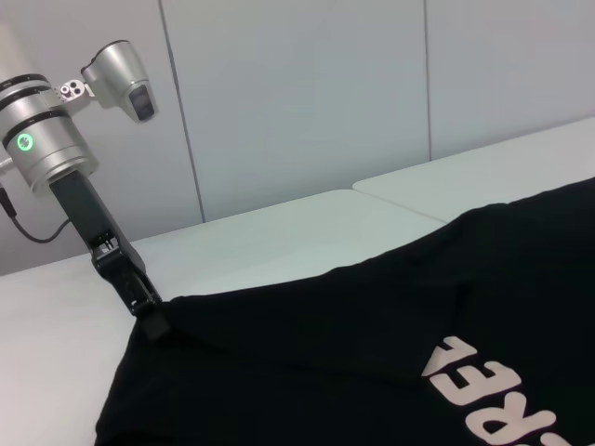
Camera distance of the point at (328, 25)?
33.1 inches, roughly.
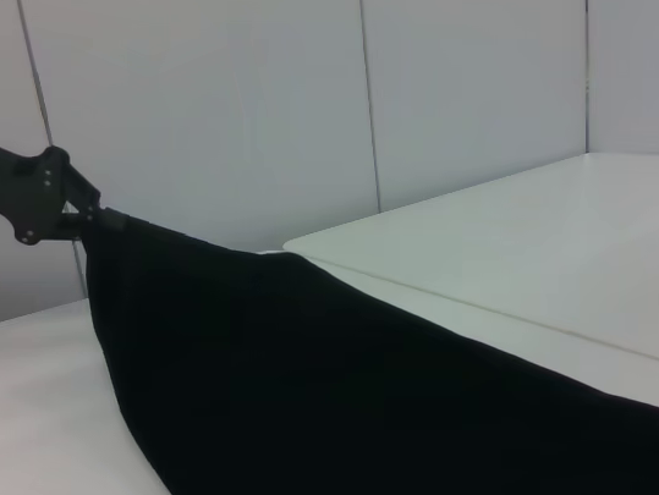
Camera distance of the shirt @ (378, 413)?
17.6 inches, roughly.
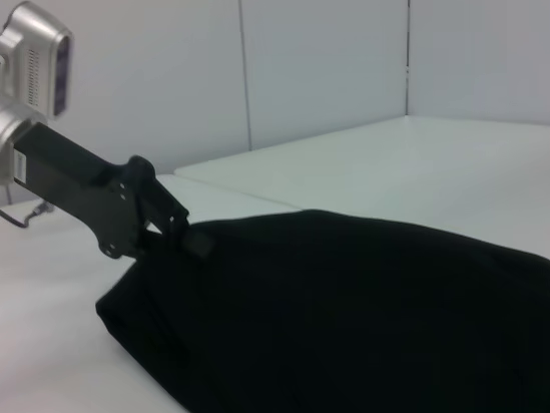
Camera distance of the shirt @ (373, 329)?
15.7 inches, roughly.
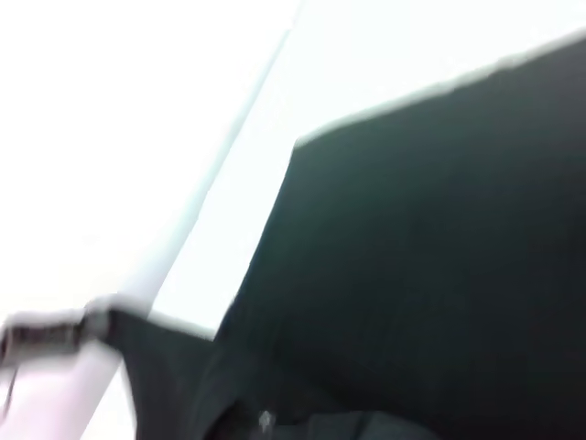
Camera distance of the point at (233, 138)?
40.1 inches, roughly.
